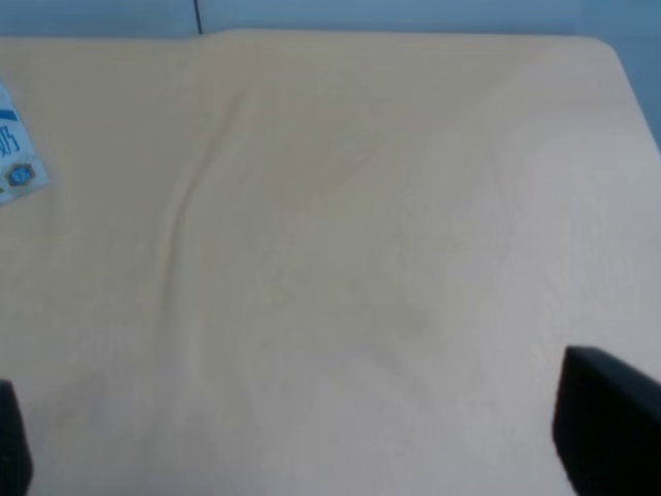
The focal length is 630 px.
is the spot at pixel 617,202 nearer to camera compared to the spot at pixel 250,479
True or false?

False

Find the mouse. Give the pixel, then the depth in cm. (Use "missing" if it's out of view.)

missing

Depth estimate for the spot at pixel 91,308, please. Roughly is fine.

It's about 44 centimeters away.

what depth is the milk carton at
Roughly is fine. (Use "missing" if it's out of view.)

It's 47 centimeters away.

